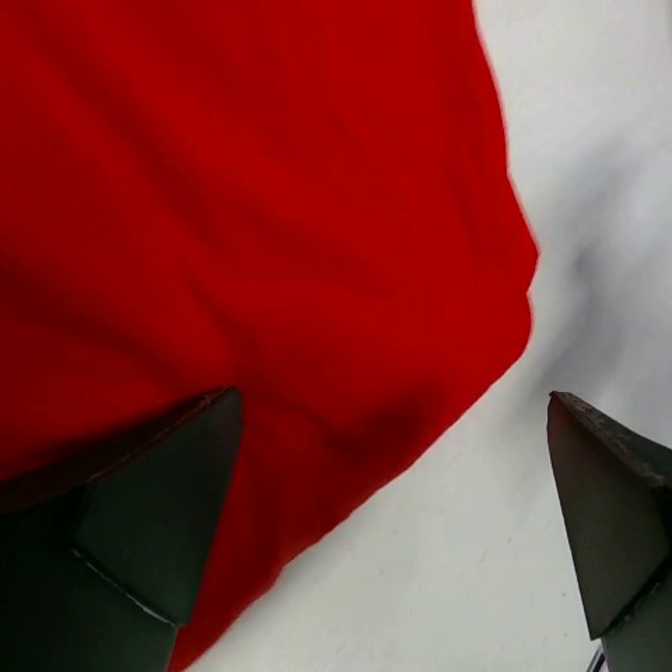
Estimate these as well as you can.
Measured from the fingertips, the red cloth near (x=248, y=195) is 7 cm away.
